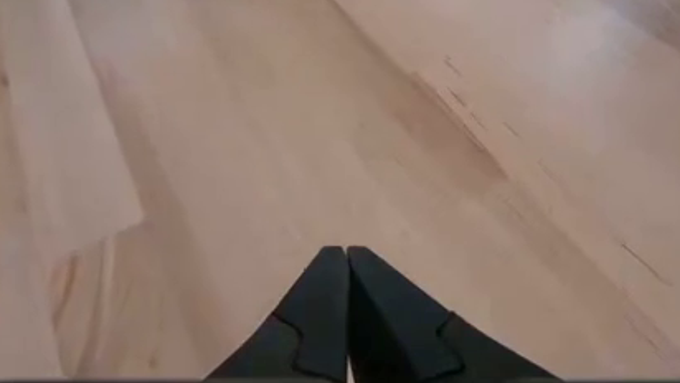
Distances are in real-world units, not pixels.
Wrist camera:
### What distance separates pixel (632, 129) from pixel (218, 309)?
188 mm

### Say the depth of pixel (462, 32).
282 mm

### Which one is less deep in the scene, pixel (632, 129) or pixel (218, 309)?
pixel (218, 309)

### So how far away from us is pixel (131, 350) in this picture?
191 mm

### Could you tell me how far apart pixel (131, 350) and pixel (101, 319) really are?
19 mm

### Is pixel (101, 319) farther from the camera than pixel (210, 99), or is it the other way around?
pixel (210, 99)

